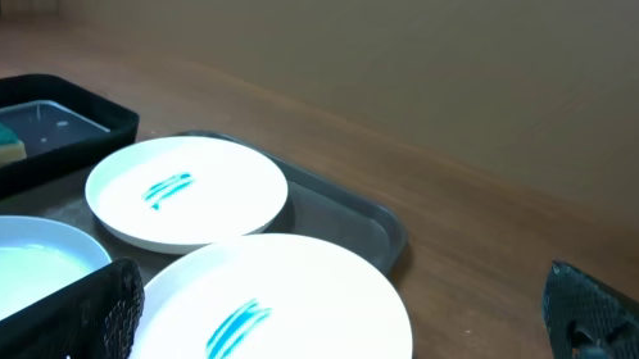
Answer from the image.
**Shift the hand to face the plate at 271,295: how much over and up or down? Answer in millimeters.**
left by 55, down by 177

**how far is the plate at 271,295 in front of gripper along the direction its pointing
Answer in millimeters. Digits only.**
162

